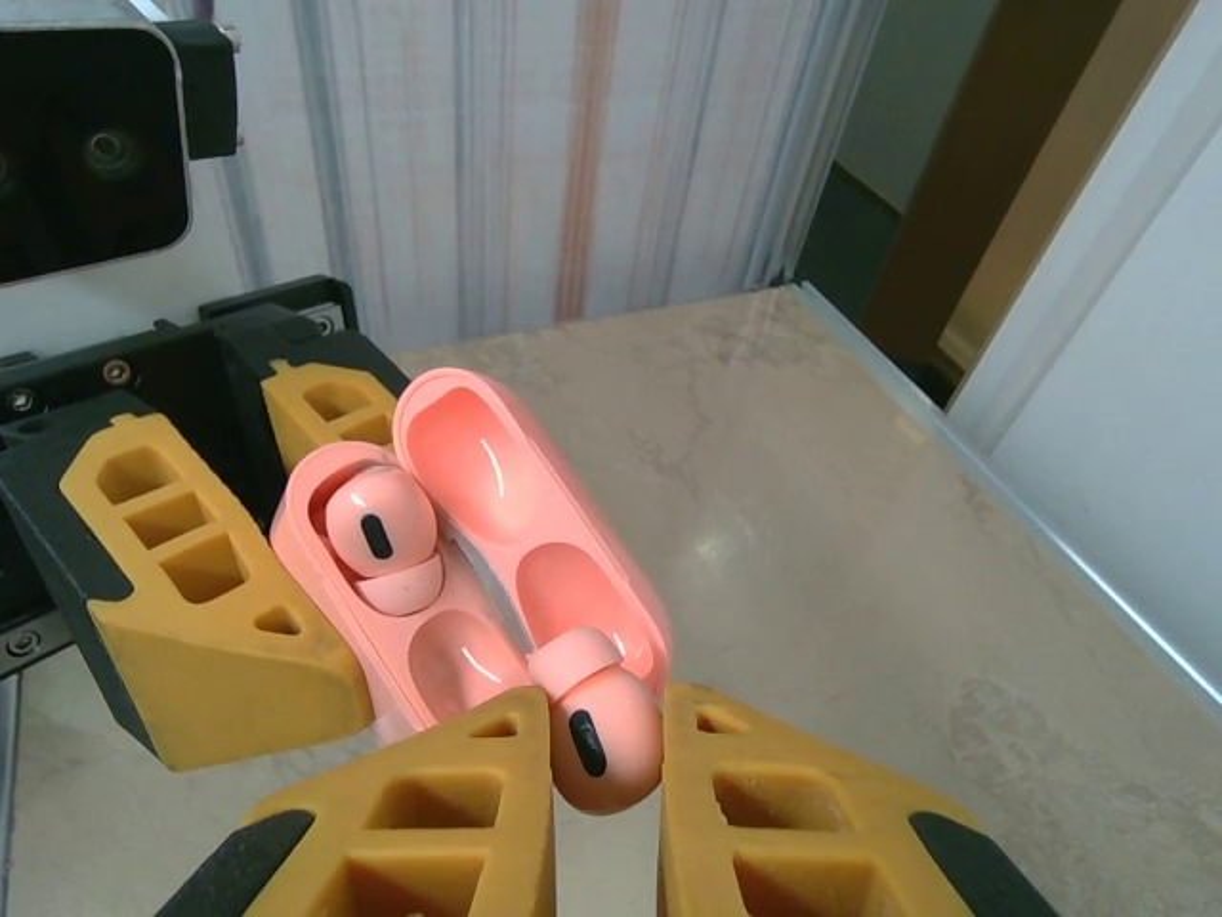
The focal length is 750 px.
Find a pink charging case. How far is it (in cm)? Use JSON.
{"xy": [503, 488], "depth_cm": 11.8}
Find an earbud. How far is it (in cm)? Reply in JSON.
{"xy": [379, 516], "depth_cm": 10.6}
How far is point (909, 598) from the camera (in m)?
0.556
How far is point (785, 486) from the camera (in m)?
0.622
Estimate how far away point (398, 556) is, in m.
0.108
